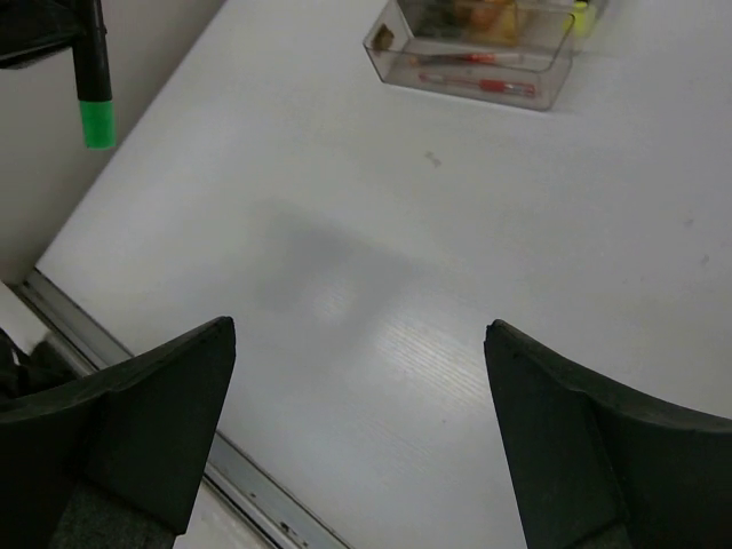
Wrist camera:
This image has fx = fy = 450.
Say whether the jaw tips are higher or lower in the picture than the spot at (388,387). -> higher
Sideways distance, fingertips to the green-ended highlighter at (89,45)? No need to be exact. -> left 18 centimeters
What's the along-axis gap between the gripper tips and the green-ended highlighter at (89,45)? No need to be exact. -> 21 centimeters
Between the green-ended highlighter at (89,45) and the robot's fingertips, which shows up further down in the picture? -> the robot's fingertips
